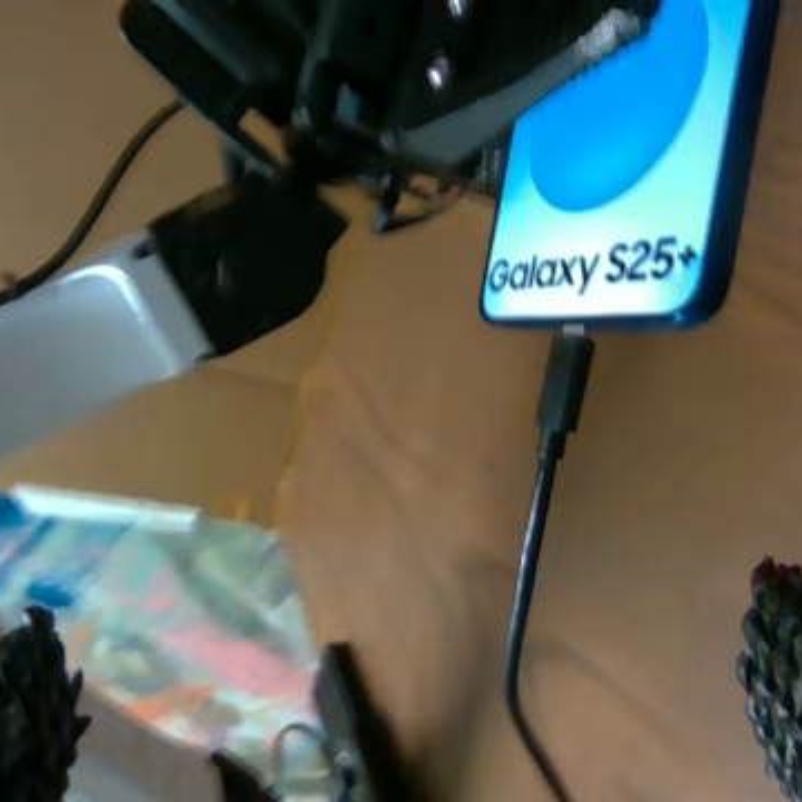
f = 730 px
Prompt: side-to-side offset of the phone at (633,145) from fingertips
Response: Right by 2.2in

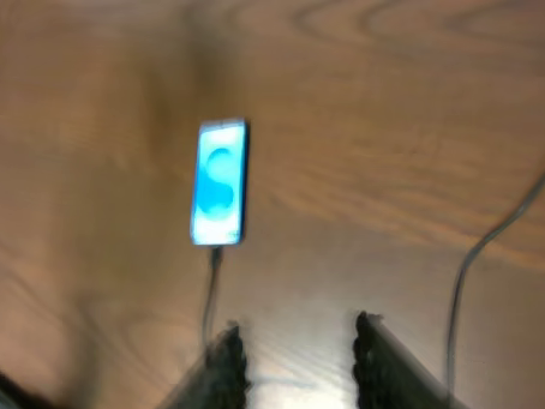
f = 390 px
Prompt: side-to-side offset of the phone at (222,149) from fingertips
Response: Left by 3.6in

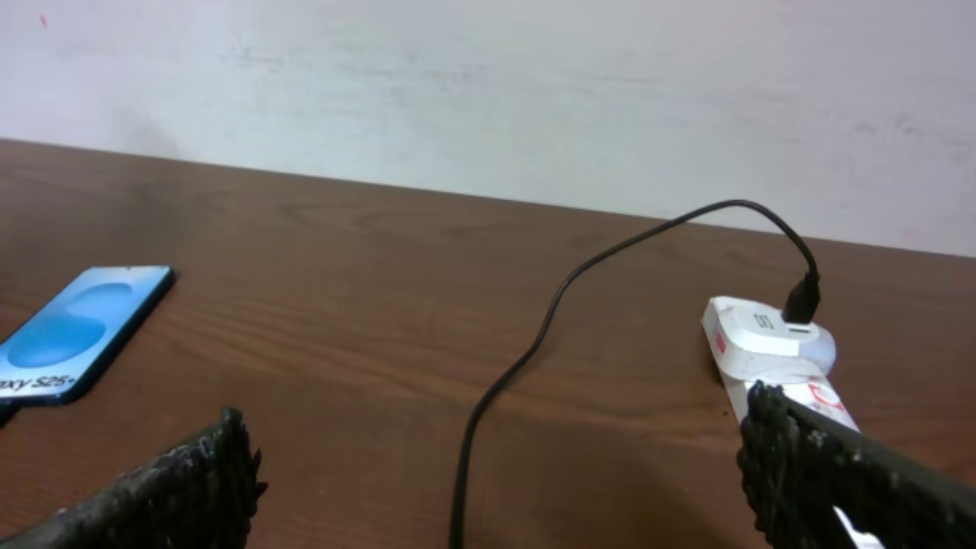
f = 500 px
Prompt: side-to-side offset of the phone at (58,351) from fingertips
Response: Left by 11.4in

